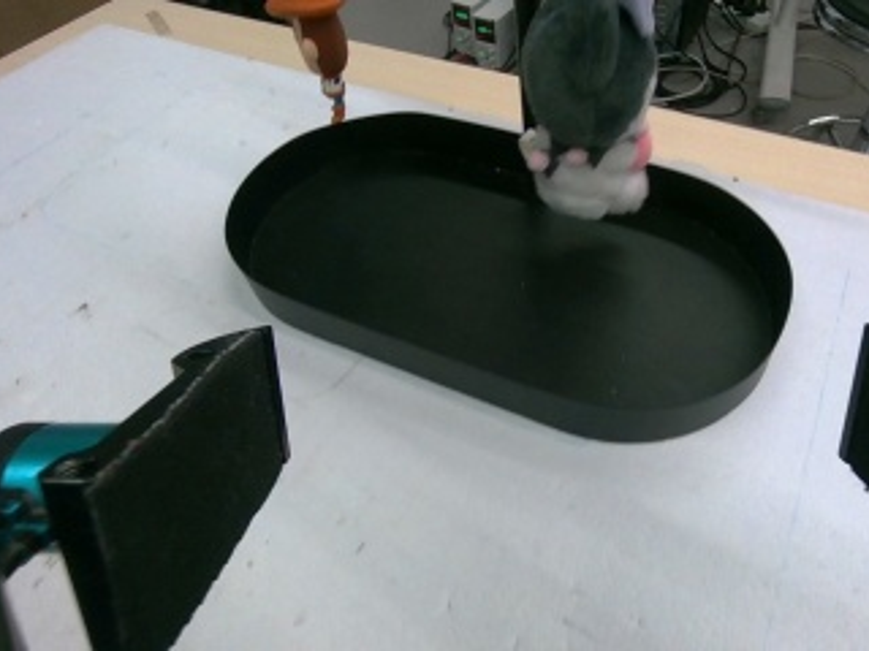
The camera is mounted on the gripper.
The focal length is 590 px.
approx. length of the black oval tray:
29.4 cm
d(the black oval tray at (335, 326), the small red-brown charm at (310, 36)):
13.9 cm
the grey plush toy depth (from camera):
23.7 cm
